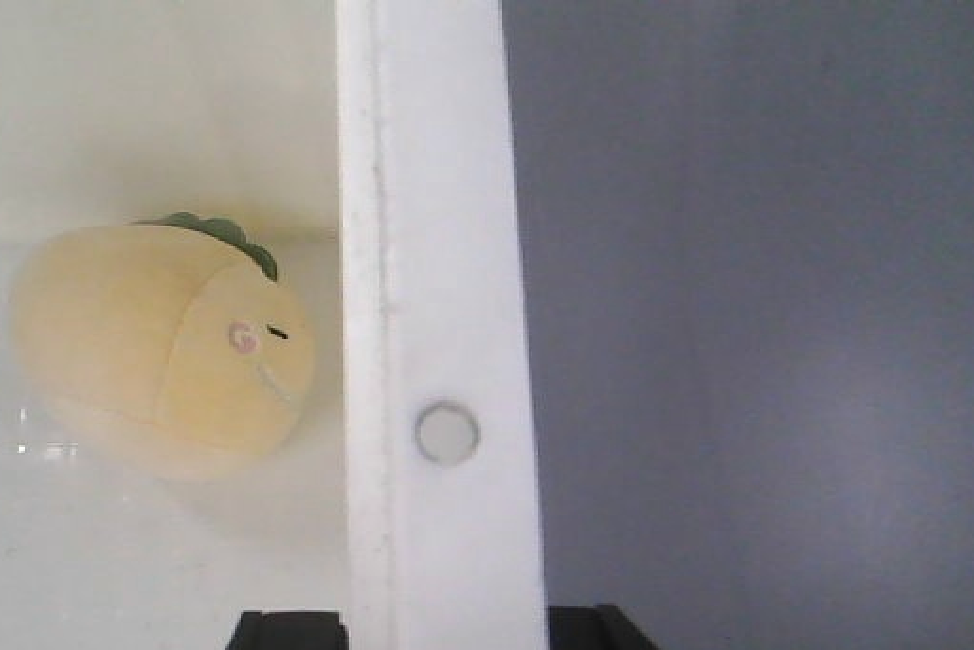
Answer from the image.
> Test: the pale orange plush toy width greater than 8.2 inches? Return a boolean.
False
